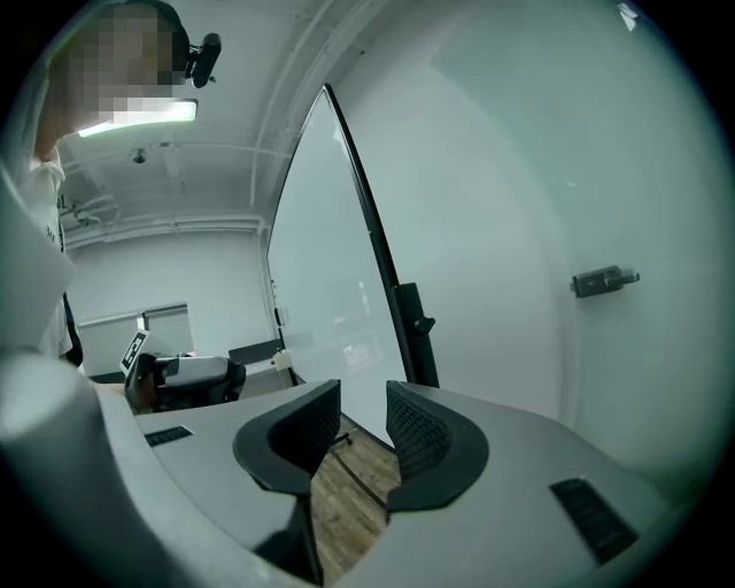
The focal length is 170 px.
For the point at (497, 289) and the point at (226, 184), whose distance to the camera is larger? Use a full sentence. Of the point at (497, 289) and the point at (226, 184), the more remote from the camera is the point at (226, 184).
For the point at (501, 357) and the point at (291, 140), whose distance to the camera is larger? Use a full sentence. Of the point at (501, 357) and the point at (291, 140), the more remote from the camera is the point at (291, 140).
For the point at (343, 192) and the point at (208, 349), whose distance to the camera is larger? Use a full sentence. Of the point at (343, 192) and the point at (208, 349), the more remote from the camera is the point at (208, 349).
